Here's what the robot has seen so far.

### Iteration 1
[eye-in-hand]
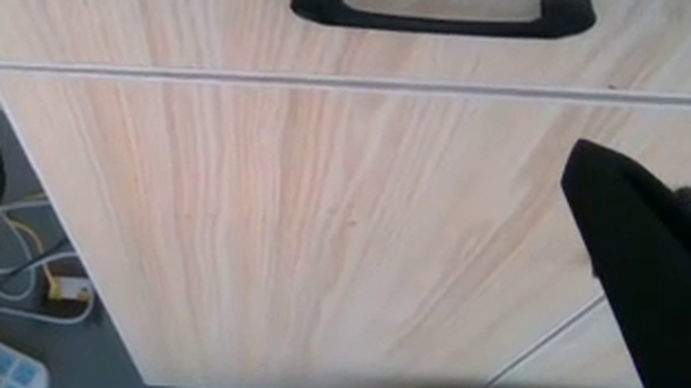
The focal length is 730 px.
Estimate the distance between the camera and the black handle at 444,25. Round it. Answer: 32 cm
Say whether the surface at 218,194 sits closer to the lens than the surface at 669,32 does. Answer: no

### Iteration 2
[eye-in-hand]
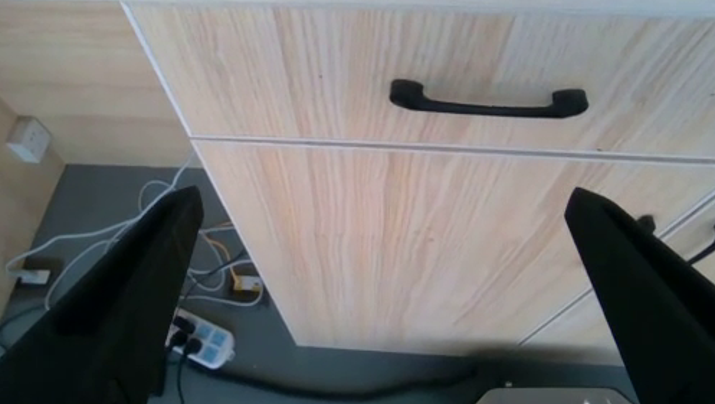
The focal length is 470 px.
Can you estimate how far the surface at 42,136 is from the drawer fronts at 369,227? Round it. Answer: 93 cm

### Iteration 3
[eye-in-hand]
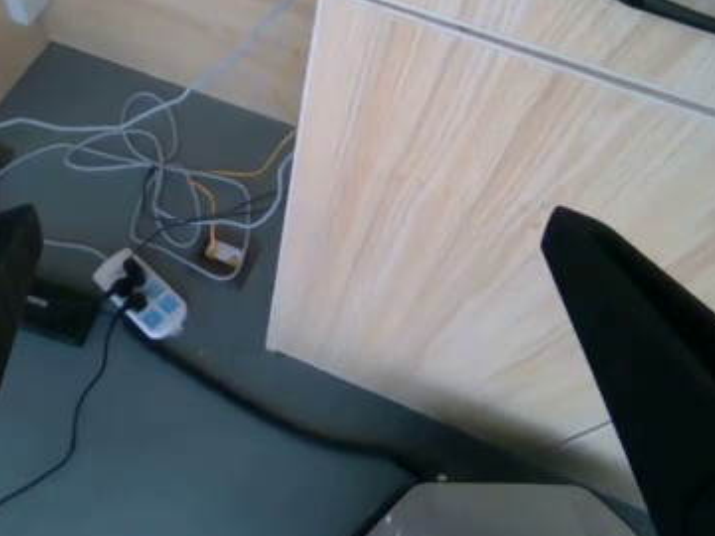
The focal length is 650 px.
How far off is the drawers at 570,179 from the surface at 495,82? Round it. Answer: 10 cm
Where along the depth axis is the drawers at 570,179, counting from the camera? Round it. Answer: 51 cm
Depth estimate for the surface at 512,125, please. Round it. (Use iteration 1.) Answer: 41 cm
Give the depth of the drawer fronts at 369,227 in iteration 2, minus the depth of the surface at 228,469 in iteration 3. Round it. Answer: -46 cm
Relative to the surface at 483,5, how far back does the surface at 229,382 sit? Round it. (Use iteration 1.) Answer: 58 cm
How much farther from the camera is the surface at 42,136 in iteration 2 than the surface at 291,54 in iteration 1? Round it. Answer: 70 cm
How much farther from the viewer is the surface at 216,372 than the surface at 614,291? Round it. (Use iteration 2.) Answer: 85 cm
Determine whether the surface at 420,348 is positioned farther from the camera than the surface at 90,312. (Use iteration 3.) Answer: no
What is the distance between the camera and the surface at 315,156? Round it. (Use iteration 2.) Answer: 39 cm
